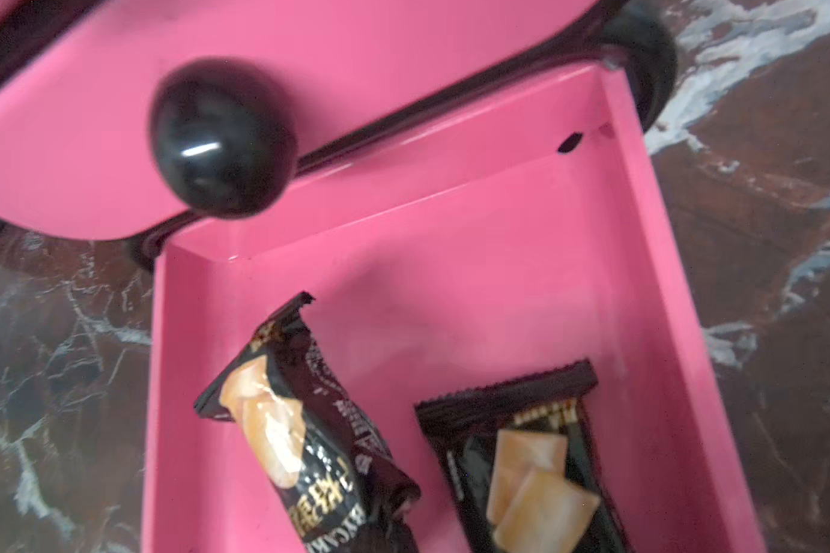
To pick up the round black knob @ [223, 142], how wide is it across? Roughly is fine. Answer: 28 mm
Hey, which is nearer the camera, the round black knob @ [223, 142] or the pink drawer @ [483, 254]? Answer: the round black knob
